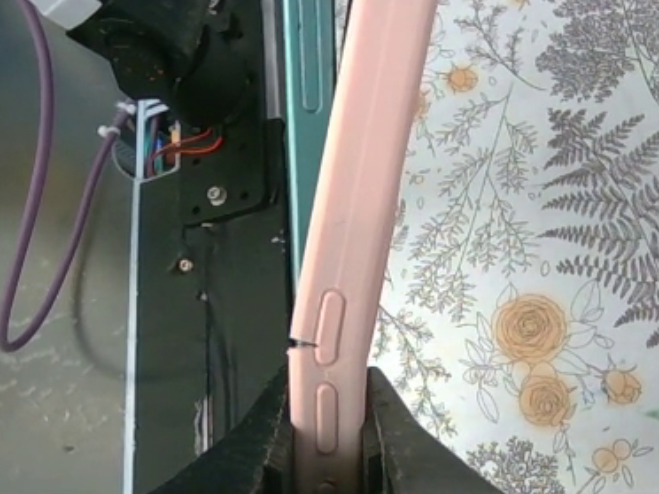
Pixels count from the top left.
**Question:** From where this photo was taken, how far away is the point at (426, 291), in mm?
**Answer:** 418 mm

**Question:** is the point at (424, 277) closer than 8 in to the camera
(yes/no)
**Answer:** no

